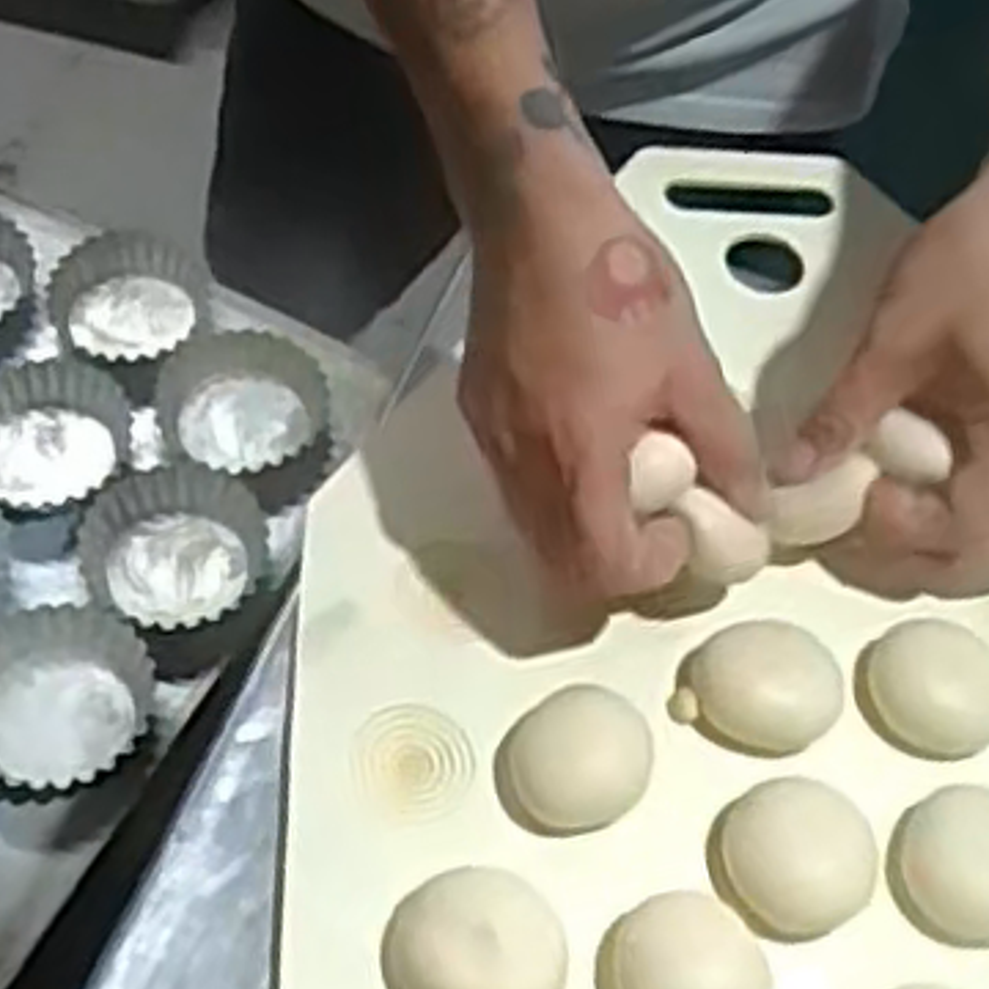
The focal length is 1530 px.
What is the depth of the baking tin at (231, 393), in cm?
90.2
